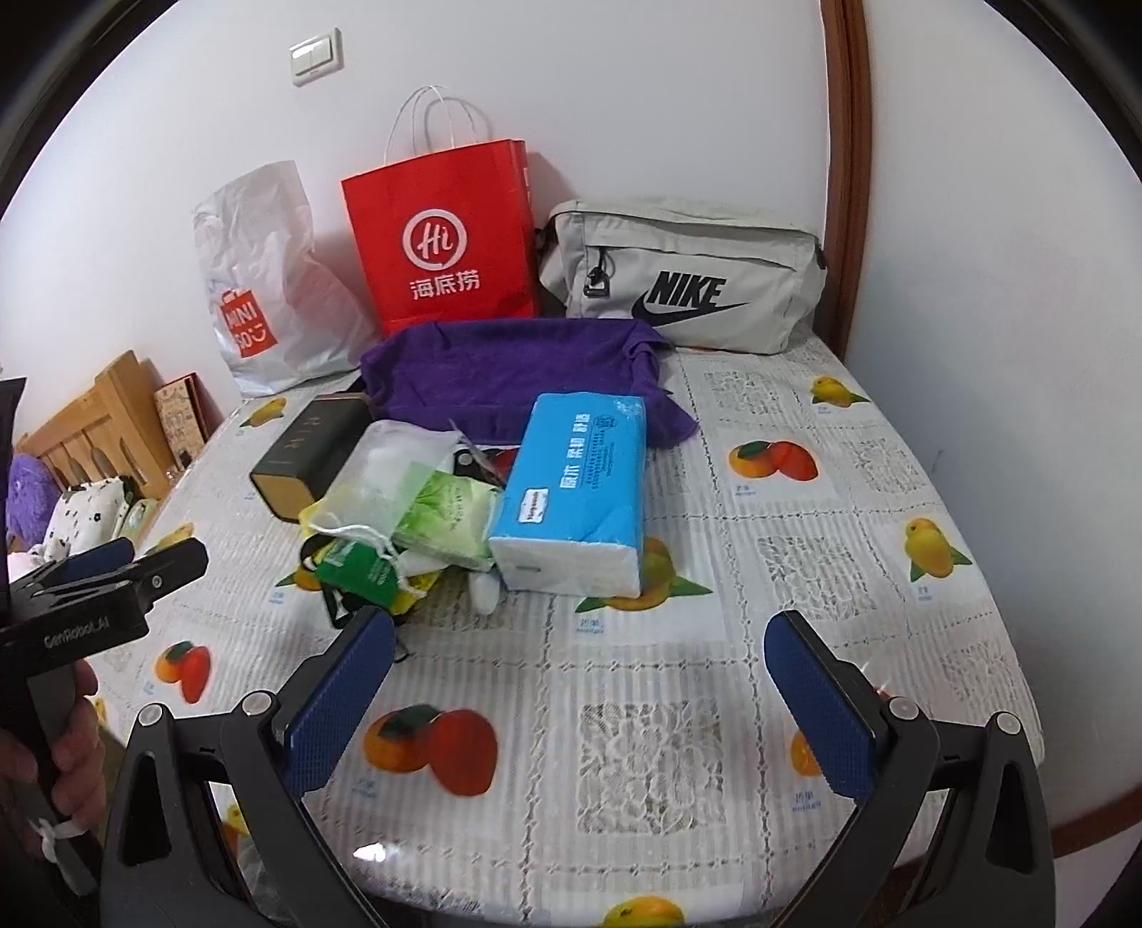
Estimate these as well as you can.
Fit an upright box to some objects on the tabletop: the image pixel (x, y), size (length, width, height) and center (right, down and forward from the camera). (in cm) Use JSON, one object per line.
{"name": "blue tissue pack", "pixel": [569, 521], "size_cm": [14.6, 8.7, 6.0], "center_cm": [0.8, 1.8, 31.3]}

